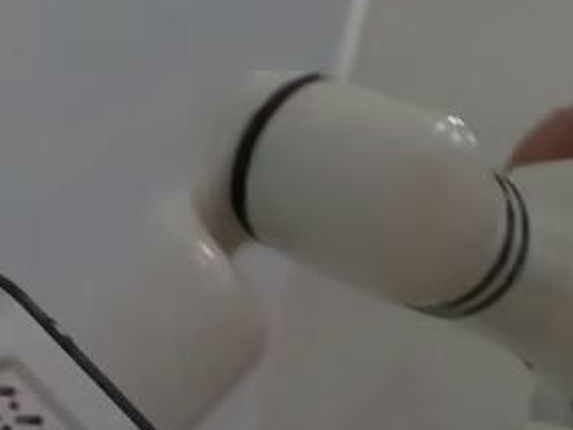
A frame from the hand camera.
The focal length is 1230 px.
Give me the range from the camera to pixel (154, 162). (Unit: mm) 910mm
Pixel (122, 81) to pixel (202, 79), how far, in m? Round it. 0.06m
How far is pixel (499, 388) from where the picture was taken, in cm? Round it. 192cm
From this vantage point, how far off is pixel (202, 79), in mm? 924mm
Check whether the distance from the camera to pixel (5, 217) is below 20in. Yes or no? no
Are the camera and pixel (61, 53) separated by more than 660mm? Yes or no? yes
